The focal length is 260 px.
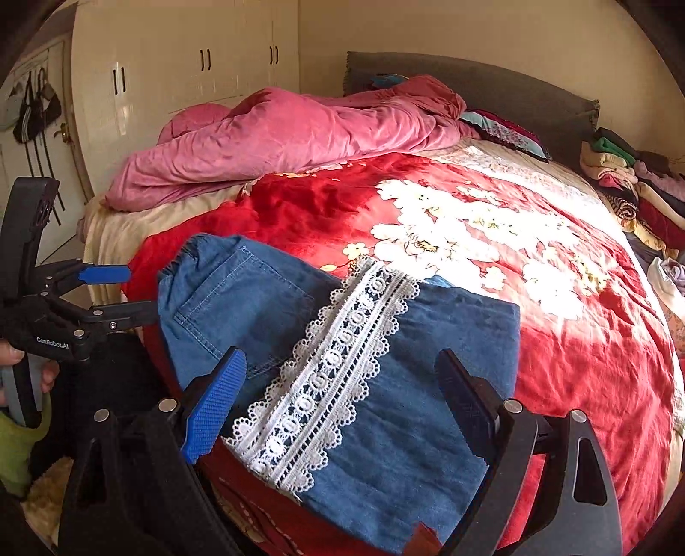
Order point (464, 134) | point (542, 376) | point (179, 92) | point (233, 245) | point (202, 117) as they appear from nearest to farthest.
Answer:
point (542, 376), point (233, 245), point (202, 117), point (464, 134), point (179, 92)

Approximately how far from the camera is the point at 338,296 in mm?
223

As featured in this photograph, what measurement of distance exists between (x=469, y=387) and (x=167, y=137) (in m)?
1.193

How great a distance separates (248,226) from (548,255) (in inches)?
18.44

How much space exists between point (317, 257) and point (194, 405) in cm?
25.3

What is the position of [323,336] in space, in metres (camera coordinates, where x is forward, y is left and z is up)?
(0.194, 0.013, -0.041)

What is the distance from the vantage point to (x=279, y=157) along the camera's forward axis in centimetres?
51.2

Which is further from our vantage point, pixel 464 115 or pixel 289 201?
pixel 464 115

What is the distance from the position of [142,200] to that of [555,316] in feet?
2.563

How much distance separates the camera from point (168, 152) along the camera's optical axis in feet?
1.389

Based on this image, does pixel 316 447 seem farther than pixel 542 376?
No

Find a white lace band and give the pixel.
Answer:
(334,372)

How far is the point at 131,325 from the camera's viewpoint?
0.436 feet

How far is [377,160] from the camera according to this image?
64.9cm

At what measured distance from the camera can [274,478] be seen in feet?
0.415

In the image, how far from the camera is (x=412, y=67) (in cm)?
153.2

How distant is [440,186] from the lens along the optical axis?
48.4cm

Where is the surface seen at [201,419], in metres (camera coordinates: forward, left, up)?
(0.068, 0.045, -0.045)
